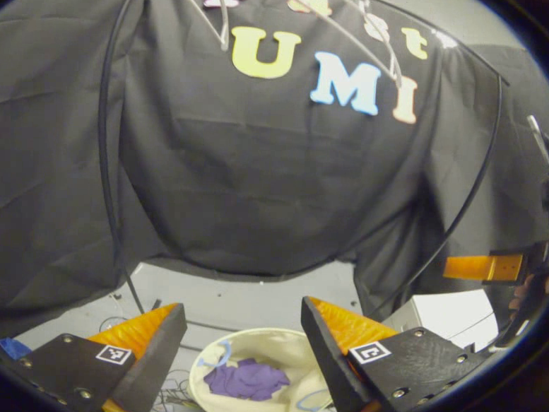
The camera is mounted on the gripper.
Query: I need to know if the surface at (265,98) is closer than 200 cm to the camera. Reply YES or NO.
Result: YES
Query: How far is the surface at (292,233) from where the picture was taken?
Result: 122.4 cm
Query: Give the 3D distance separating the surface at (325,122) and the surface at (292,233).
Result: 67.0 cm
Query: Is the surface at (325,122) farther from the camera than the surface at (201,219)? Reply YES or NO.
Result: NO
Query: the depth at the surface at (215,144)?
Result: 95.7 cm
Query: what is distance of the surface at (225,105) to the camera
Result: 89.6 cm
